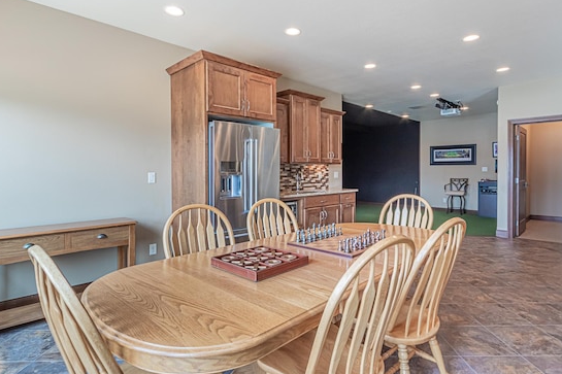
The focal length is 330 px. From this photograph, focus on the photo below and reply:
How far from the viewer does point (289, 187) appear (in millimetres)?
5118

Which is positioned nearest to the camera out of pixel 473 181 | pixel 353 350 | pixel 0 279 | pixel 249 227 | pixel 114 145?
pixel 353 350

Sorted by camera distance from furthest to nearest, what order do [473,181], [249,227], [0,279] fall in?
[473,181], [0,279], [249,227]

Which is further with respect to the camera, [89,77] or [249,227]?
[89,77]

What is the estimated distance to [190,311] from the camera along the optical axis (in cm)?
109

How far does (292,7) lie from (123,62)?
1778mm

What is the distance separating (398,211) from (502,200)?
3.65m

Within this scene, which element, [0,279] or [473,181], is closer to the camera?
[0,279]

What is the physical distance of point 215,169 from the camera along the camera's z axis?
3304 mm

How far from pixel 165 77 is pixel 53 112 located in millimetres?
1124

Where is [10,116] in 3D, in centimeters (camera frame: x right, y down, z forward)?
(-220, -57, 281)

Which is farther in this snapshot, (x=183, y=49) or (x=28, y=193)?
(x=183, y=49)

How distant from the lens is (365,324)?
3.49 feet

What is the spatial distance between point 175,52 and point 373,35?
84.9 inches

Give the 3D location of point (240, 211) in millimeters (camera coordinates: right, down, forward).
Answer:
(-424, 267, 3535)

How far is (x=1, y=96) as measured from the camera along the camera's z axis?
9.09 feet

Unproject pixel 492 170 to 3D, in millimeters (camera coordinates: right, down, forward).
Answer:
(5411, -420, 8061)

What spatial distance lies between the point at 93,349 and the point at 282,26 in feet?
10.0

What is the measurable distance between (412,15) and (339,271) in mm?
2583

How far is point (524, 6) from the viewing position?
2.69 m

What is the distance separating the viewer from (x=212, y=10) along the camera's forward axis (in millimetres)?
2901

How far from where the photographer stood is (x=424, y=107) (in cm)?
732

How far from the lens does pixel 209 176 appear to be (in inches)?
130
